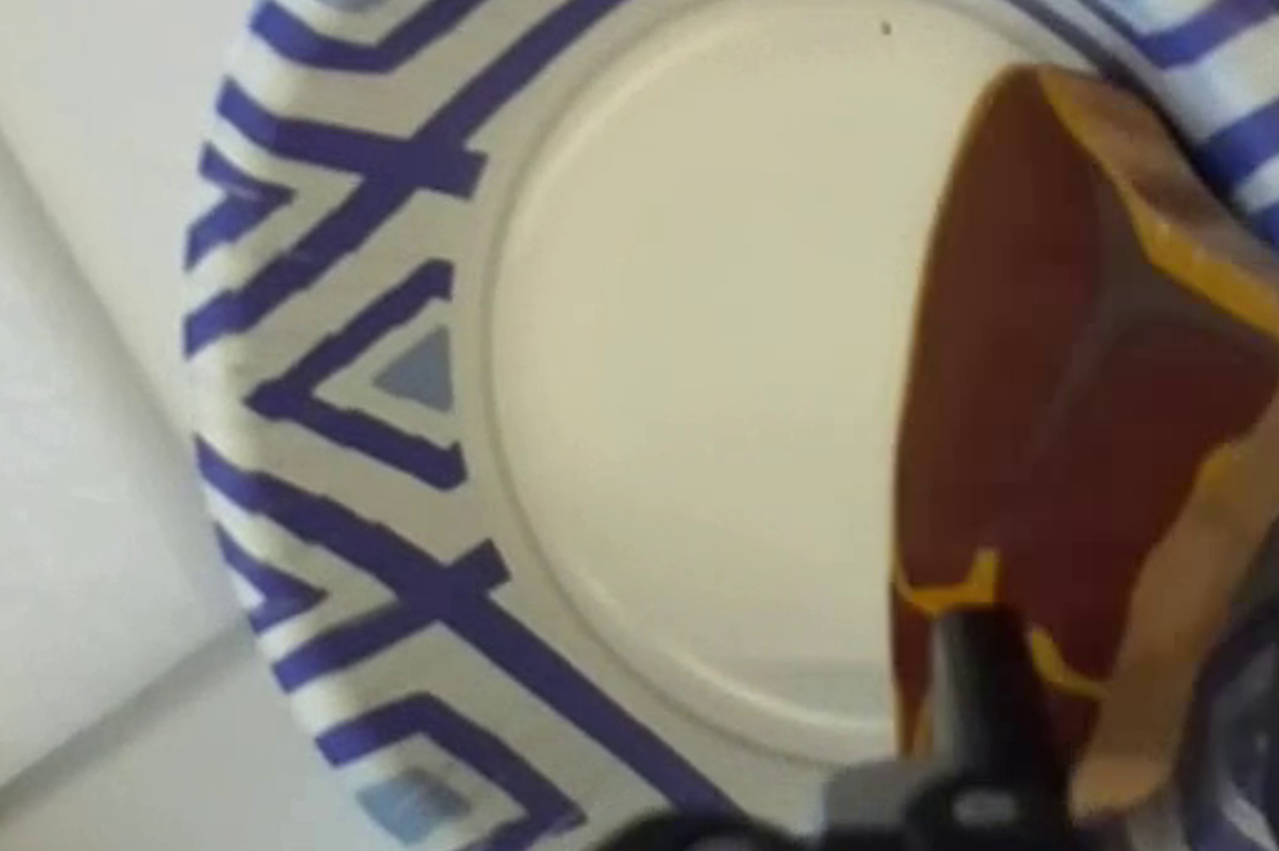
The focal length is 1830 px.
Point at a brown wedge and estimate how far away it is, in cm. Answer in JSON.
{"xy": [1068, 399], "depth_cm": 16.0}
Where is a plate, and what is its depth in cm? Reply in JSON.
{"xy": [695, 352], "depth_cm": 23.2}
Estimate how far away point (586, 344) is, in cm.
23.8
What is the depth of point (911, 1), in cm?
20.7
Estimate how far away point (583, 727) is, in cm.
24.1
